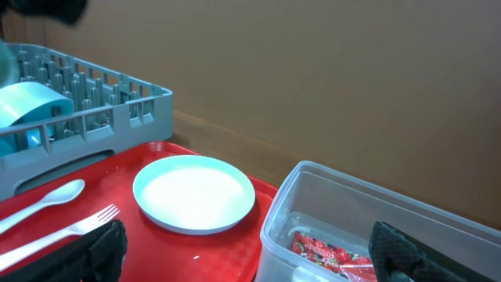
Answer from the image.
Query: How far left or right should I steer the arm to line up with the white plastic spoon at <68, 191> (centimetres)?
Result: 24.5 cm to the left.
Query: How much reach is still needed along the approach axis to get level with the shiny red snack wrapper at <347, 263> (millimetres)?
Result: 155 mm.
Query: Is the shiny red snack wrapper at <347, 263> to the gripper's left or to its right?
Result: Right.
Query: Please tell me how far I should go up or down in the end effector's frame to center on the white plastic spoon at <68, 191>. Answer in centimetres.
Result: 13.4 cm down.
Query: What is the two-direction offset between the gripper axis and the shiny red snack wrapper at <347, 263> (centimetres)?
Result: 12.4 cm to the right / 20.4 cm down.
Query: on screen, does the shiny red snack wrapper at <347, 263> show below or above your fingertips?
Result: Below.
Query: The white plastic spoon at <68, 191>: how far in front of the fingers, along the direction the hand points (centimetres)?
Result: 20.8 cm.
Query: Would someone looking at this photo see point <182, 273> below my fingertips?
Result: Yes.
